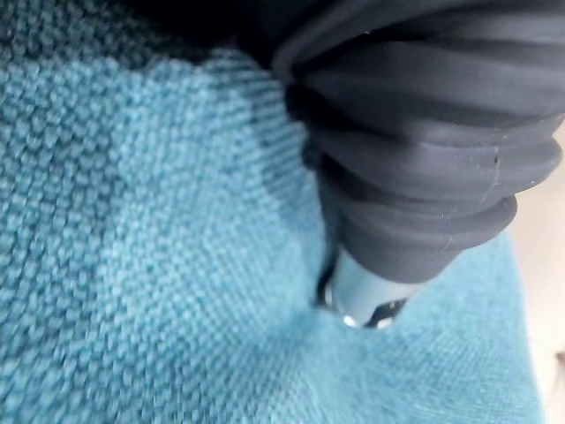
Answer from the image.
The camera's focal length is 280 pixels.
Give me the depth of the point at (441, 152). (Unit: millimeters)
64 mm from the camera.
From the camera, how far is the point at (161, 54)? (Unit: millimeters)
The point at (161, 54) sits about 69 mm away.
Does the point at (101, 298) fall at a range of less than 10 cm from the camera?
Yes.
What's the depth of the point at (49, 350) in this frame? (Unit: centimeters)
Roughly 6.4 cm from the viewpoint.
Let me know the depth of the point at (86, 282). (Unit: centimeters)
The depth is 6.8 cm.
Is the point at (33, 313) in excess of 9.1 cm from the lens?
No.
